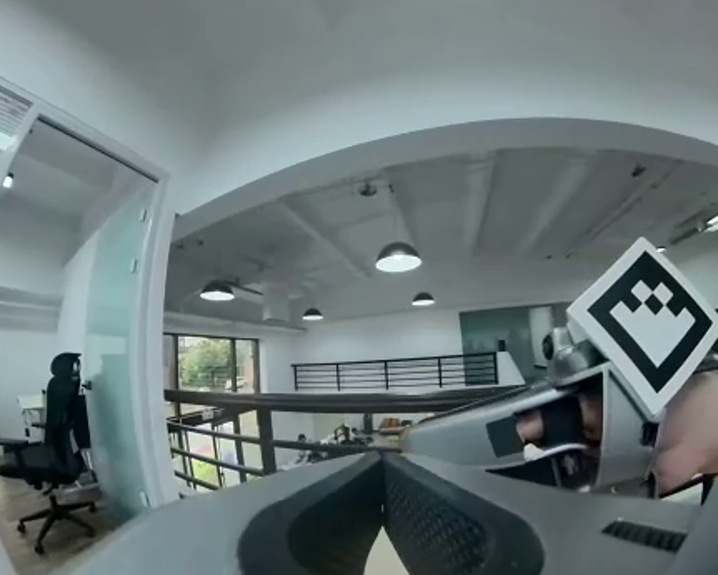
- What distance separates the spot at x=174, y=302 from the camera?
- Approx. 380.7 centimetres.
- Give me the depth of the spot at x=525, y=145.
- Approx. 107.5 centimetres.
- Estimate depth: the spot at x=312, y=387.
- Approx. 694.7 centimetres.
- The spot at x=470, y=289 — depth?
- Approx. 628.7 centimetres.
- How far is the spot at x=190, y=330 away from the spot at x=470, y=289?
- Approx. 656.5 centimetres.
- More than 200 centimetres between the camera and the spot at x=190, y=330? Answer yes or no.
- Yes.
